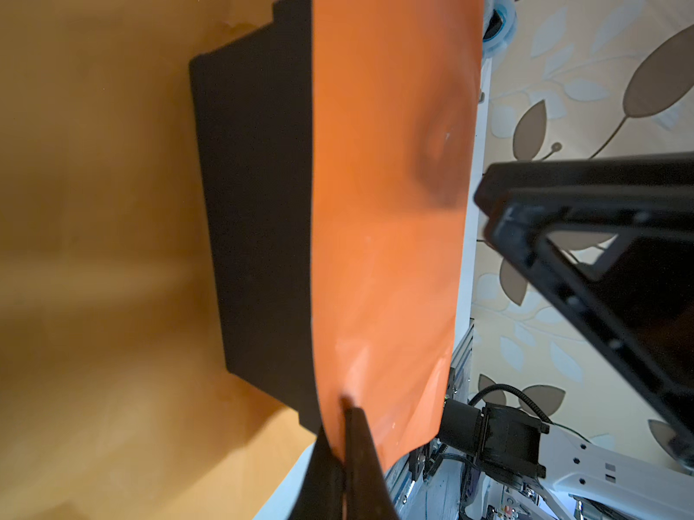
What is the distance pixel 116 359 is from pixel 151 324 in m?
0.014

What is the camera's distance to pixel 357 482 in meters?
0.063

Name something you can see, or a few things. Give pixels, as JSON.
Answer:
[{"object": "draped gift box", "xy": [254, 225]}]

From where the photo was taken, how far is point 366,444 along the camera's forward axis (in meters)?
0.075

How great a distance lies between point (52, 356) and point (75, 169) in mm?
53

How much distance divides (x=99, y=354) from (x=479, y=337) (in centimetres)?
77.3

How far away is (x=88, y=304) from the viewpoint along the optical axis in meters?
0.093

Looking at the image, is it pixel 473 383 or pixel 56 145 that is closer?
pixel 56 145

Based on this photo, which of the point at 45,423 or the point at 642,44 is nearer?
the point at 45,423

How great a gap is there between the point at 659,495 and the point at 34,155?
0.534 meters

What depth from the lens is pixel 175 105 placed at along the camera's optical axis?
10.4 centimetres

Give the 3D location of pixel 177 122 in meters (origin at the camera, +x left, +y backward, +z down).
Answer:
(0.062, -0.106, -0.047)

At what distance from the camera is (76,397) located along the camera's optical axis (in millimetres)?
93

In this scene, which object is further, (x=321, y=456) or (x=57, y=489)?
(x=57, y=489)

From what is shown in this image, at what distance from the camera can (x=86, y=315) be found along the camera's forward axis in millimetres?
93

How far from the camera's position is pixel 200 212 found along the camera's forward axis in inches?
4.64

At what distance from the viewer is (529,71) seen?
0.591m

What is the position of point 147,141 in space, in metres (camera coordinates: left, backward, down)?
(0.069, -0.099, -0.038)
